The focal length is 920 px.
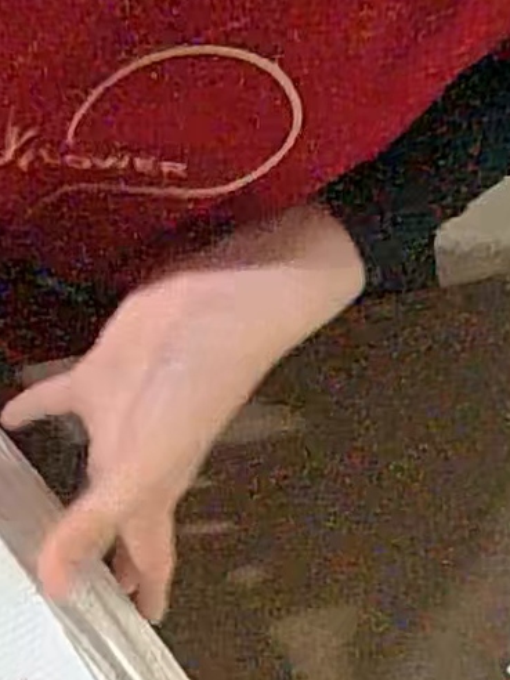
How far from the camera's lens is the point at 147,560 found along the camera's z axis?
1.214 ft

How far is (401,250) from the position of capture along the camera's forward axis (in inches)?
16.41

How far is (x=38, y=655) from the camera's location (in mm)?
304

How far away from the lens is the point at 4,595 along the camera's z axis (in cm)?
30.8

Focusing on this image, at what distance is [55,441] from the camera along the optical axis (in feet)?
1.318
